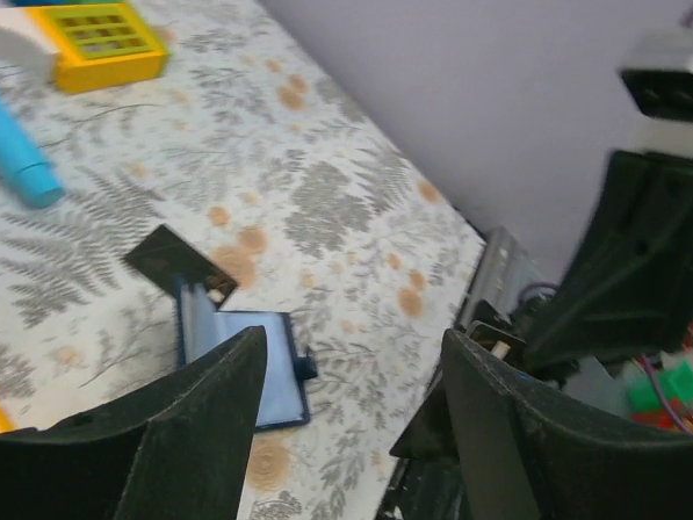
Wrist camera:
[request] Swiping the yellow block at [81, 70] toward the gripper: left or right, from the camera's view?
[reply] Right
[request] If an object at the centre and the floral cloth at [242, 150] were listed from right to left, would the floral cloth at [242, 150] be listed before or after the centre object?
[reply] After
[request] Suppose the right side of the image were blacked out. Would the yellow block at [81, 70] be hidden?
[reply] No
